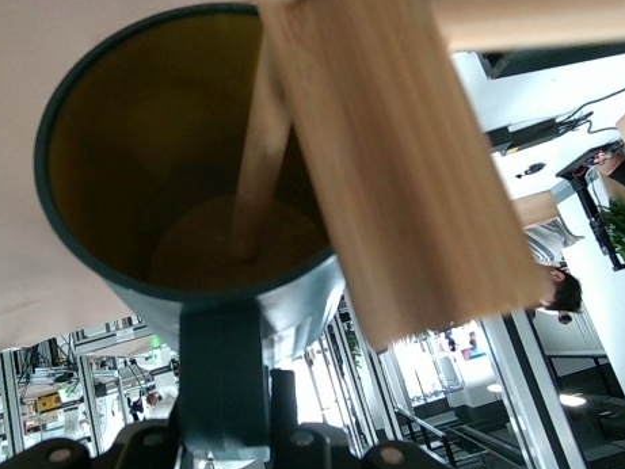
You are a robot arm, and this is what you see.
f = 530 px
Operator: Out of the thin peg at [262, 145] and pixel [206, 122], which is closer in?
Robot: the thin peg at [262, 145]
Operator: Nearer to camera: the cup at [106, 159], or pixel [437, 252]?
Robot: pixel [437, 252]
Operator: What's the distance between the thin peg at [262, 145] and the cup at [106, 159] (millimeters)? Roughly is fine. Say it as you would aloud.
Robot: sixty-six millimetres
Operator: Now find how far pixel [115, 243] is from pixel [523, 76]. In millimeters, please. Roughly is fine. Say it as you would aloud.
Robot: seven hundred sixty-two millimetres
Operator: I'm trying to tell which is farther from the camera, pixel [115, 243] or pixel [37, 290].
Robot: pixel [37, 290]
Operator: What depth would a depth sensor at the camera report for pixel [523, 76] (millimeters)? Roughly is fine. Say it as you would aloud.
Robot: seven hundred eighty-four millimetres
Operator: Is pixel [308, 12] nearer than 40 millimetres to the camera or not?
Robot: no
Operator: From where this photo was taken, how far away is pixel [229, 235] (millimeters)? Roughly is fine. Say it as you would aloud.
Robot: two hundred three millimetres
